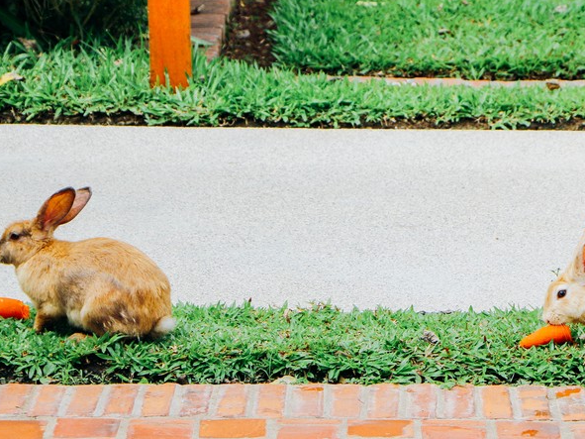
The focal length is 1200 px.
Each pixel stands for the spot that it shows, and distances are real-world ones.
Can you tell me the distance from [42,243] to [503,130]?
305cm

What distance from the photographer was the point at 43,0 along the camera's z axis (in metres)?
7.65

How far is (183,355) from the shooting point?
13.8ft

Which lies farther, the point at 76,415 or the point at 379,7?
the point at 379,7

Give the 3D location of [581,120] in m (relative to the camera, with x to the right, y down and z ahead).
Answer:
(1.60, -0.55, 6.57)

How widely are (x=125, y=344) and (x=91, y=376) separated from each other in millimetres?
186

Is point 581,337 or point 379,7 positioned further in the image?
point 379,7

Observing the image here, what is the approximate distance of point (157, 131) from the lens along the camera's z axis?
6566 mm

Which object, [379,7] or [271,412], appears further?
[379,7]

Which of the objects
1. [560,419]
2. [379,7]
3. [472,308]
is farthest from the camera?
[379,7]

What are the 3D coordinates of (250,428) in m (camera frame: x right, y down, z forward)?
(-0.13, 0.67, 3.88)

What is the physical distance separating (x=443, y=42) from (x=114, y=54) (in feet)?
6.84

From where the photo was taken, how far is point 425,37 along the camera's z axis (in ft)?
25.5

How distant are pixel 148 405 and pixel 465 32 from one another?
14.8ft

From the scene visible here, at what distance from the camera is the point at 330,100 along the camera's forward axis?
6682 millimetres

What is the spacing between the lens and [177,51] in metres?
6.70

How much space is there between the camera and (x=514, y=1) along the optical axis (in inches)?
323

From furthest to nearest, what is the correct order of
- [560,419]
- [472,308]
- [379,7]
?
[379,7] → [472,308] → [560,419]

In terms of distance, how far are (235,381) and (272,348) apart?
0.17 m

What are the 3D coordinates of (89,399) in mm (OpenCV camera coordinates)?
(-677, 602, 4044)

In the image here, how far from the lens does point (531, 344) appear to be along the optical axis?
13.9 feet

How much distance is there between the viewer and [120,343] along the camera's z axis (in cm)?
429

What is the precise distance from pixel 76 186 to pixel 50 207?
5.46 ft
